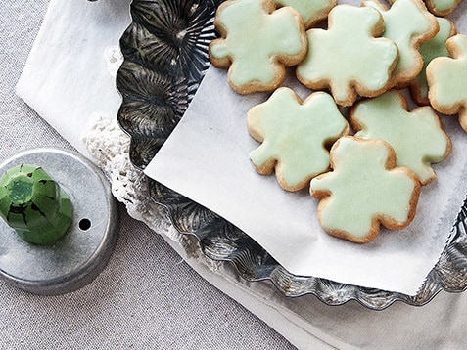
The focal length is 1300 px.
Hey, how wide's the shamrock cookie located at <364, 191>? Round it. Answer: 6 centimetres.
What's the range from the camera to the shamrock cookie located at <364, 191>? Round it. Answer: 78 centimetres.
